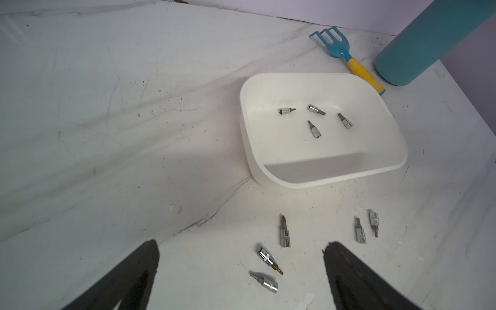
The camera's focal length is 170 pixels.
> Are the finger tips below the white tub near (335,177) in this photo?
Yes
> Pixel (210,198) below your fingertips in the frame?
No
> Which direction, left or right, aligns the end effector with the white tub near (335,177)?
Right
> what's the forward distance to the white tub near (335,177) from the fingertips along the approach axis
Approx. 11.2 centimetres
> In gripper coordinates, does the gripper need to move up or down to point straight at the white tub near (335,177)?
Down
